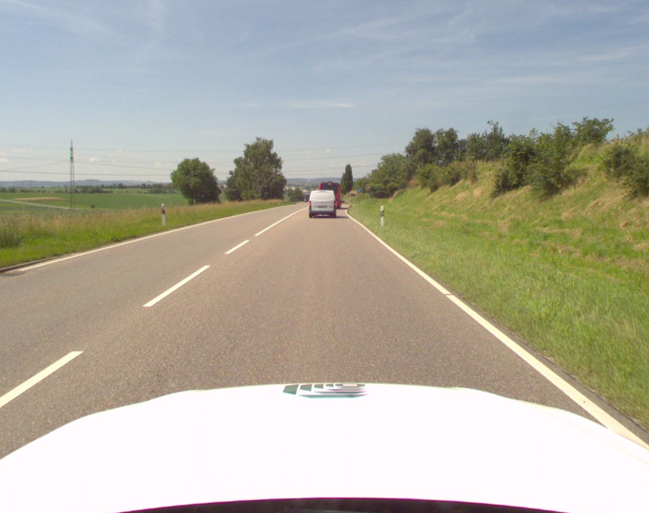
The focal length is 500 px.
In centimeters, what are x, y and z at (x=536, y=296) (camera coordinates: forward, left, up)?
(652, -268, -47)

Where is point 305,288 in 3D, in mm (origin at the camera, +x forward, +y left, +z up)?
(8178, 311, -477)

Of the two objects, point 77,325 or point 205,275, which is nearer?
point 77,325

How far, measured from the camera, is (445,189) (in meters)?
36.8

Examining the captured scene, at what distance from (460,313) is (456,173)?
31050mm

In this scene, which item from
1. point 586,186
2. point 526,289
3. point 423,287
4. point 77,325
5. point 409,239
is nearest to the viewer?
point 77,325

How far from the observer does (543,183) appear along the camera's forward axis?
63.3 ft

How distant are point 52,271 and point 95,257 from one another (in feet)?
6.80

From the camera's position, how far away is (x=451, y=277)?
851 cm

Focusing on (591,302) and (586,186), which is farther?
(586,186)

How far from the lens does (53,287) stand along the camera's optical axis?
8434mm

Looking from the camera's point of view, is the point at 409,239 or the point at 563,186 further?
the point at 563,186

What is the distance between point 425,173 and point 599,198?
3150 centimetres

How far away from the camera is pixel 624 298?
6390 mm

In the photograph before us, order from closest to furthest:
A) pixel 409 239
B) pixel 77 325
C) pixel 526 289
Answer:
pixel 77 325 < pixel 526 289 < pixel 409 239

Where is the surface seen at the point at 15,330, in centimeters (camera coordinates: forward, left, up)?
(589, 357, -82)

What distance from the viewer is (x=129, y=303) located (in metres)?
7.37

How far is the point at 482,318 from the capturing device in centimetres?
616

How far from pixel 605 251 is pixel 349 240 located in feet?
25.4

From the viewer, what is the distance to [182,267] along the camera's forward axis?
35.0 feet

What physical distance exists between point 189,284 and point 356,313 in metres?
3.56

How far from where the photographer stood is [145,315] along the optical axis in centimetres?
644

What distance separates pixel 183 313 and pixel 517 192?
1946 centimetres
